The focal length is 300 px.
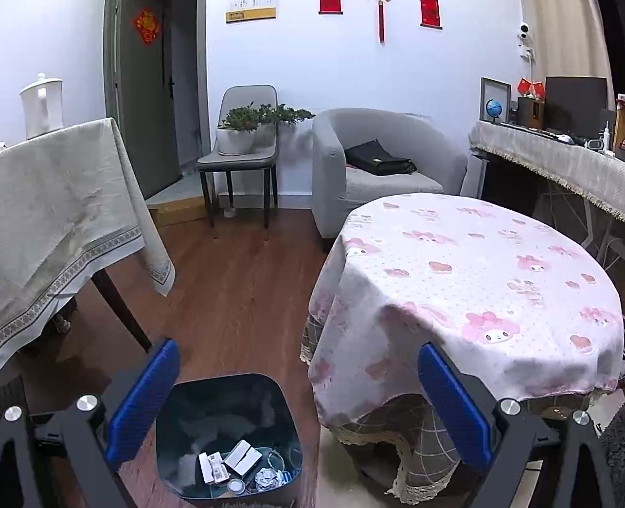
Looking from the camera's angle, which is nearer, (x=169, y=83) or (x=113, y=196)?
(x=113, y=196)

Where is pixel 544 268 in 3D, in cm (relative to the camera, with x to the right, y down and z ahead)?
(34.8, 2.1, 34.7)

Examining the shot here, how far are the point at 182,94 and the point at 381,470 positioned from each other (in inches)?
127.22

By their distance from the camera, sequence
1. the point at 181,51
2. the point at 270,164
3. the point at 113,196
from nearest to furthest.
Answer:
1. the point at 113,196
2. the point at 270,164
3. the point at 181,51

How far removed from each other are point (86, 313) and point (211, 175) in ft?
4.036

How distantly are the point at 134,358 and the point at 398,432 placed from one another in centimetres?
83.3

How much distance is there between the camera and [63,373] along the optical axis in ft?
2.270

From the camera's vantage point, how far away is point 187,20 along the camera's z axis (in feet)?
6.768

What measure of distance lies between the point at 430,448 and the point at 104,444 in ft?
1.102

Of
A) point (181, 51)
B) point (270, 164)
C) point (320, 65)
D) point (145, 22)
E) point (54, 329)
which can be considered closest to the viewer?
point (54, 329)

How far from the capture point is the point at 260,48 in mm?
1495

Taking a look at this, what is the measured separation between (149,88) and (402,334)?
277.0 cm

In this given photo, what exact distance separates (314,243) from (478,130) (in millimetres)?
1279

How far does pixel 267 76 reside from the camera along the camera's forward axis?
158.2cm

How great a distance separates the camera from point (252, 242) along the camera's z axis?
1.548 metres

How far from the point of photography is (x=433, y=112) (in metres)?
1.620

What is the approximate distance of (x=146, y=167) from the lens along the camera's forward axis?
2.253m

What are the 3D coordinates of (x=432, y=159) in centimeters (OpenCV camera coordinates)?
(60.2, -46.7, 135.5)

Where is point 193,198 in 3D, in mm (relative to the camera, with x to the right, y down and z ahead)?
(-792, -376, 1869)

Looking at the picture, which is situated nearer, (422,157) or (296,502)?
(296,502)

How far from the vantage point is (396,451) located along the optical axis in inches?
18.10

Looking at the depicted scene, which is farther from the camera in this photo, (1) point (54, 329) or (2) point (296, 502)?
(1) point (54, 329)

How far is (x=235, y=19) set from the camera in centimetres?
139.0
